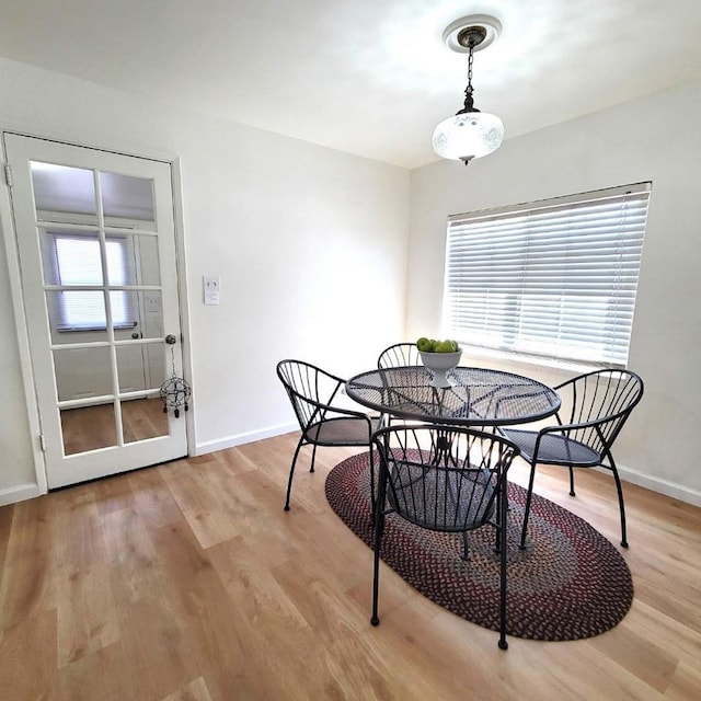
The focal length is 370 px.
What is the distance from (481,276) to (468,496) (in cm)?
223

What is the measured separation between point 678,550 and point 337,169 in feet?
11.1

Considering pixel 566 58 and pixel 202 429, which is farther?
pixel 202 429

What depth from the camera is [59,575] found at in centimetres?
165

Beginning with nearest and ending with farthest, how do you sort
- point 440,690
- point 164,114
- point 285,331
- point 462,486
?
point 440,690 < point 462,486 < point 164,114 < point 285,331

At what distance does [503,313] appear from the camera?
10.3ft

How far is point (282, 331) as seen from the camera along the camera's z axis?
123 inches

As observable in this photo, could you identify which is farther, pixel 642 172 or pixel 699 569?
pixel 642 172

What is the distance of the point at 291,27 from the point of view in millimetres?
1697

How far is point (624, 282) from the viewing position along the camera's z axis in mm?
2436

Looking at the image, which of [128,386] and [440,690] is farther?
[128,386]

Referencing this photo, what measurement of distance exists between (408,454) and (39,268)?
2585 millimetres

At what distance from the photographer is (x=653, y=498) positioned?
2.29m

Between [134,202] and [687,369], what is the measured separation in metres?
3.57

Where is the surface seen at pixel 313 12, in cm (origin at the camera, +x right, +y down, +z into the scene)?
(-16, -144, 160)

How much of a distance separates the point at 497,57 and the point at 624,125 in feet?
3.53

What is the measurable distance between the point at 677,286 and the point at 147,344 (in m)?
3.35

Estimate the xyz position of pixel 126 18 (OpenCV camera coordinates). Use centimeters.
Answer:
(-99, -147, 166)

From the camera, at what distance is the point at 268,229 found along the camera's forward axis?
9.62 feet

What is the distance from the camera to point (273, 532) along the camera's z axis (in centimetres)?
195

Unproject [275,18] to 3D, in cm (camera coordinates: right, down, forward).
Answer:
(-33, -145, 164)

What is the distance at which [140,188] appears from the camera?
95.5 inches

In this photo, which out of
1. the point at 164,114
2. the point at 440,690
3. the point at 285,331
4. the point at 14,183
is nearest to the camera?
the point at 440,690
